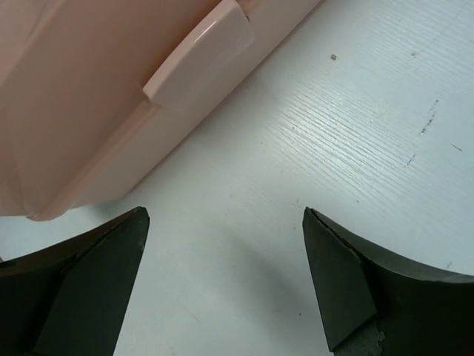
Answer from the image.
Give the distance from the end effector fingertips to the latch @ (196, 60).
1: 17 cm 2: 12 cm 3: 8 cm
2
